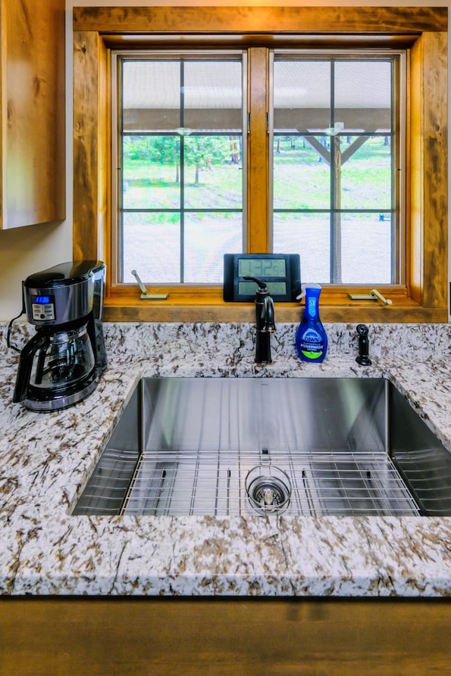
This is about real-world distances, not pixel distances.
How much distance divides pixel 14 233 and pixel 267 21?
42.3 inches

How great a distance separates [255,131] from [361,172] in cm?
40

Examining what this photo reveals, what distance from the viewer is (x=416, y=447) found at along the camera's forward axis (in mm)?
1118

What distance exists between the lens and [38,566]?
23.0 inches

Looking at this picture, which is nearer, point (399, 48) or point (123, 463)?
point (123, 463)

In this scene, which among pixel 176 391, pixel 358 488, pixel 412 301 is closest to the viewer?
pixel 358 488

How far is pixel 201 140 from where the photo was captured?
5.45 feet

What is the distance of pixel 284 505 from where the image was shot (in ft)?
3.39

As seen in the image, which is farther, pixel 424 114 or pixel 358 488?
pixel 424 114

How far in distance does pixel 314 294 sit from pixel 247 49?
90 centimetres

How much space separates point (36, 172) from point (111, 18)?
2.01 ft

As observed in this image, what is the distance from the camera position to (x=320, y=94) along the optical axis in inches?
64.8

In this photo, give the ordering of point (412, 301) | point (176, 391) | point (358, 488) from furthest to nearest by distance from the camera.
point (412, 301) > point (176, 391) > point (358, 488)

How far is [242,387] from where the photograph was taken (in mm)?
1352

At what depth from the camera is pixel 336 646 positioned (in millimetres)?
593

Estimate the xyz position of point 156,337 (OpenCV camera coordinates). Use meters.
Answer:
(-0.22, 0.00, 1.52)

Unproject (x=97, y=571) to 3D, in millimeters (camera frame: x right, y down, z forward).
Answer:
(-157, 287, 577)

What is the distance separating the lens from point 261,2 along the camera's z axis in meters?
1.52

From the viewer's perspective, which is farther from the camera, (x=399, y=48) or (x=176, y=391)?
(x=399, y=48)

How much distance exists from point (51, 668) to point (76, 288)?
743 millimetres

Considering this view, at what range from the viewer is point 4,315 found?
1.60 meters

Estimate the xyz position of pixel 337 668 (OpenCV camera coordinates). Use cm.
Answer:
(14, 42, 59)

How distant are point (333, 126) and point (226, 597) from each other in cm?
155
